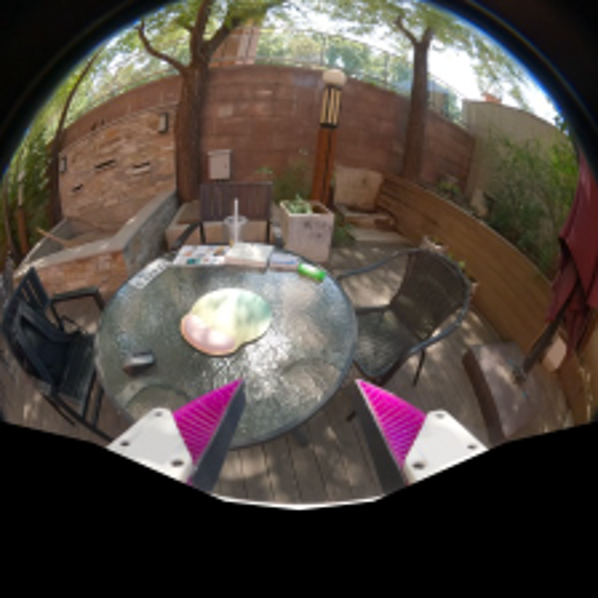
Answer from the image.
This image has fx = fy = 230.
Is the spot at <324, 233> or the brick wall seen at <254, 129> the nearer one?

The spot at <324, 233>.

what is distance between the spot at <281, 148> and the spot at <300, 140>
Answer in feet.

1.0 feet.

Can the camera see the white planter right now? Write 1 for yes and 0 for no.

1

